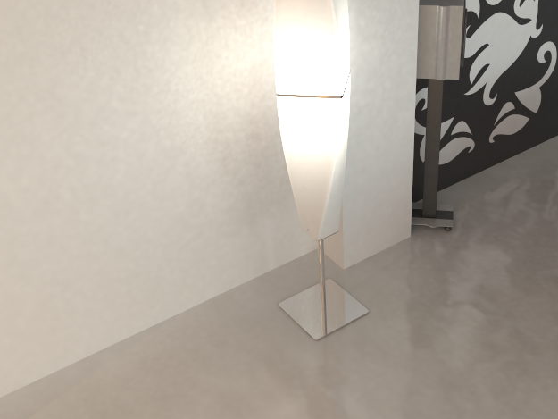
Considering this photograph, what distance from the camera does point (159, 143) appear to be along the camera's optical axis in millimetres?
2951

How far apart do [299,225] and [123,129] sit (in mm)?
1040

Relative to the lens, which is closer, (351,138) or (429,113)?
(351,138)

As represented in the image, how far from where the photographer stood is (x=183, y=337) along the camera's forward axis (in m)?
3.27

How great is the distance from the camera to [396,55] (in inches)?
124

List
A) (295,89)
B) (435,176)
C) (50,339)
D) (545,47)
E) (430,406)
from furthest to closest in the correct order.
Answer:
(545,47) → (435,176) → (50,339) → (430,406) → (295,89)

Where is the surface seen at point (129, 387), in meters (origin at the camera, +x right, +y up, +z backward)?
(-0.57, -0.68, -3.07)

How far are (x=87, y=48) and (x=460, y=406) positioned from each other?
1813 mm

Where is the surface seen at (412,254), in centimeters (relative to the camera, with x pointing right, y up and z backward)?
(61, -20, -363)

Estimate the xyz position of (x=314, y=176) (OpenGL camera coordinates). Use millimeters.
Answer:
(131, 121, -2882)

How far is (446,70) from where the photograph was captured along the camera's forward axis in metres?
3.30

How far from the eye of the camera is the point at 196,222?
3.22 m

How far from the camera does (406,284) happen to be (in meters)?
3.45

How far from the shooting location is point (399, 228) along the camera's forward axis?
366 cm

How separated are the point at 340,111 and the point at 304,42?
27 cm

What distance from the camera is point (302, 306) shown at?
337 centimetres

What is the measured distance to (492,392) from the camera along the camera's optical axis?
2.92 meters

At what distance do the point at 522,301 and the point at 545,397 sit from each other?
20.7 inches

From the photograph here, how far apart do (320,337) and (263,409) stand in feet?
1.37

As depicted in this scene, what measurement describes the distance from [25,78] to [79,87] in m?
0.19

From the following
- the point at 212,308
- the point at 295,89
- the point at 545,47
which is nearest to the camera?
the point at 295,89

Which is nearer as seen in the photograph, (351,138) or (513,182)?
(351,138)

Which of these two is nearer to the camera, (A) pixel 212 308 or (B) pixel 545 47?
(A) pixel 212 308
